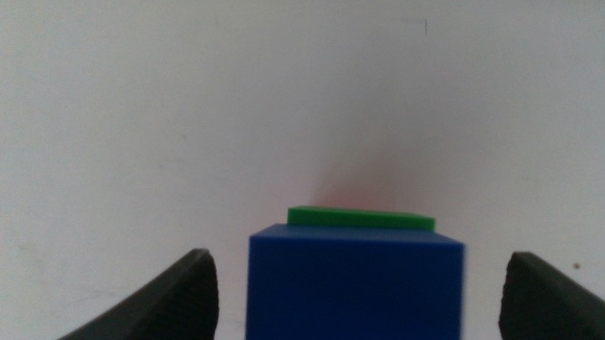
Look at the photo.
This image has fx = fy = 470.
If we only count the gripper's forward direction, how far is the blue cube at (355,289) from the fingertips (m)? 0.006
